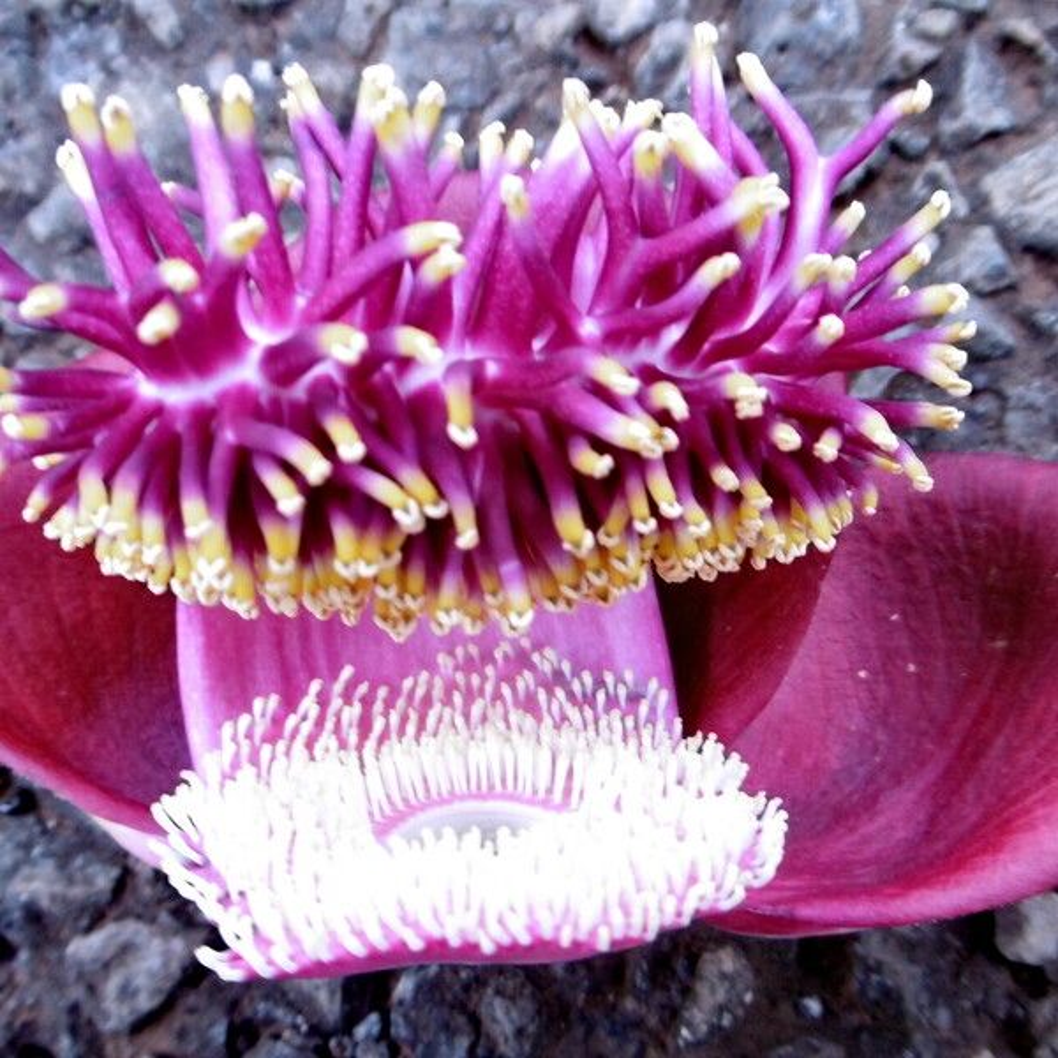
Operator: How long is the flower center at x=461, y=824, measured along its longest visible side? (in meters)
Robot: It comes to about 0.030m.
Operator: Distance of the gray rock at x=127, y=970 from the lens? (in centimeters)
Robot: The gray rock at x=127, y=970 sits about 12.3cm away.
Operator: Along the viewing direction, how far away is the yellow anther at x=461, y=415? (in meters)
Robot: The depth is 0.103m.
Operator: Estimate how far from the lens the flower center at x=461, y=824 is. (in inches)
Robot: That's 4.7in.
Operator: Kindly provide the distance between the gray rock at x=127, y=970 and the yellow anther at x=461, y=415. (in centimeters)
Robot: The distance is about 3.9cm.
